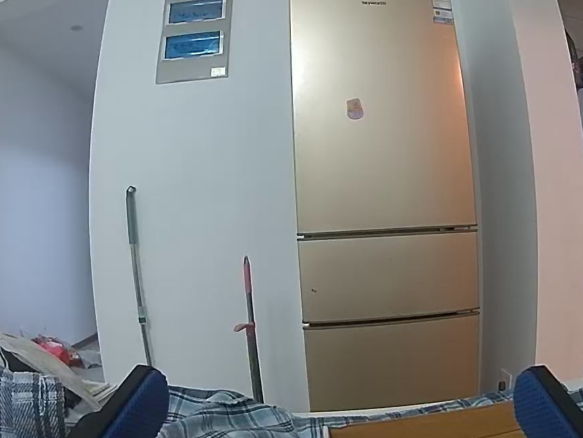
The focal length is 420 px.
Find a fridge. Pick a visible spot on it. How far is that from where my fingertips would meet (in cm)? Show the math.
Where the fingertips would meet: at (341, 355), depth ≈ 13.1 cm
Fridge: at (382, 137), depth ≈ 114.7 cm
Ahead = object depth - fingertip depth = 114.7 - 13.1 = 101.6 cm
Right of the fingertips ≈ 11.3 cm
Down from the fingertips ≈ -34.5 cm
Straight-line distance = √(ahead² + right² + down²) = √(101.6² + 11.3² + (-34.5)²) = 107.9 cm
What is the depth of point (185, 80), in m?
1.586
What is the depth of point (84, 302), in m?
3.242
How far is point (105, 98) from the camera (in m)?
1.554
